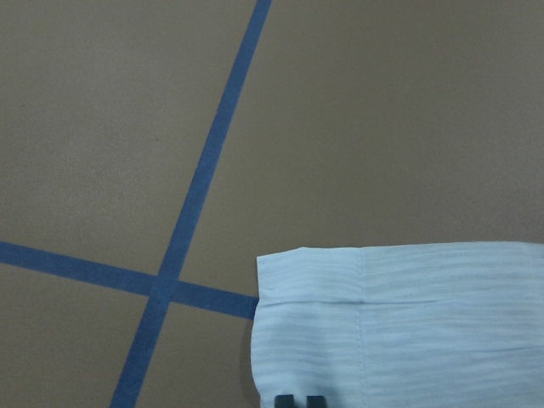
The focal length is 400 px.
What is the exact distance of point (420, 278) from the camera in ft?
0.596

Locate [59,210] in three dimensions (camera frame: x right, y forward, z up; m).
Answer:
(-0.107, 0.199, -0.002)

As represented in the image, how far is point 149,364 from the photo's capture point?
0.166m

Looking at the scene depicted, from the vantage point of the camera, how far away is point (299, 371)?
16.2 centimetres

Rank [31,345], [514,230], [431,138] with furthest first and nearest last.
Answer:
[431,138] → [514,230] → [31,345]

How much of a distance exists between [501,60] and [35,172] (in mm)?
283

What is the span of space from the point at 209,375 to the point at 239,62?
18.1 cm

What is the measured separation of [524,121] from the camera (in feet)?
0.743

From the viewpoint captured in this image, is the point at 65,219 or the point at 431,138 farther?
the point at 431,138

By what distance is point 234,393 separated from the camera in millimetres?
161

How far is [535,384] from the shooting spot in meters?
0.160

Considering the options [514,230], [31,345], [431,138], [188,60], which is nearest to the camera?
[31,345]

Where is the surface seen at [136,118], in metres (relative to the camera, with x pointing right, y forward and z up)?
(-0.078, 0.227, 0.050)

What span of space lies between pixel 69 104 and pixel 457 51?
24.2cm

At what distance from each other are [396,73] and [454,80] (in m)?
0.035

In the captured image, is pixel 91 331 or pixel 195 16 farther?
pixel 195 16

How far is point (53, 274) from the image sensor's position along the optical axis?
184mm

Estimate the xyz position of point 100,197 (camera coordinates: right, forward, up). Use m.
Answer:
(-0.088, 0.203, 0.004)

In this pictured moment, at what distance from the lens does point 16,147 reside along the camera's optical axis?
0.217 metres

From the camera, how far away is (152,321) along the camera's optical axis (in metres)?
0.174

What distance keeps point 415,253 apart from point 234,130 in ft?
0.380

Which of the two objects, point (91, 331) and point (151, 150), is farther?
point (151, 150)

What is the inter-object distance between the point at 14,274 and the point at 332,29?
0.762ft
